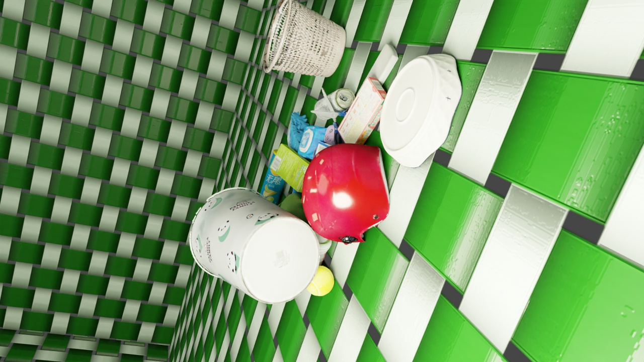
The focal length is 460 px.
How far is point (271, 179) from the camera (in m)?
1.519
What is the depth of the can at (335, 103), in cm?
119.5
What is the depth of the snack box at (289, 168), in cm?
135.0
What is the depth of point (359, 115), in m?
1.006
